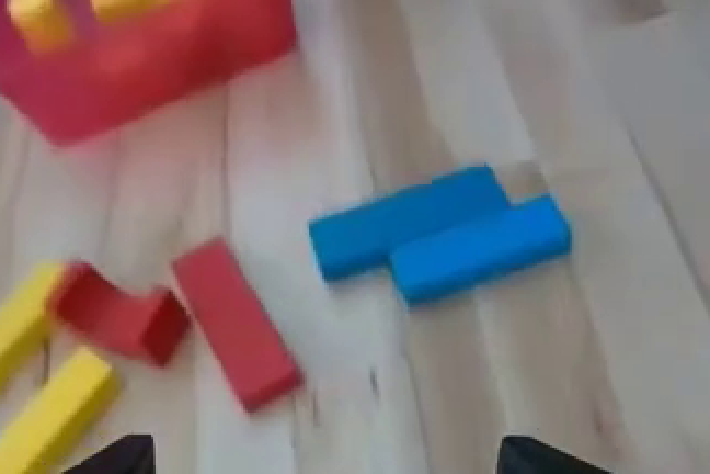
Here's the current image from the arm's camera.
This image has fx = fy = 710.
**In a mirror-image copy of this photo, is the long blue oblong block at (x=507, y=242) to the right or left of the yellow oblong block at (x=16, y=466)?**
left

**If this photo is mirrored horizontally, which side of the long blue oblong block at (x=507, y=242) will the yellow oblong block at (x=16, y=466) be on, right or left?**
right

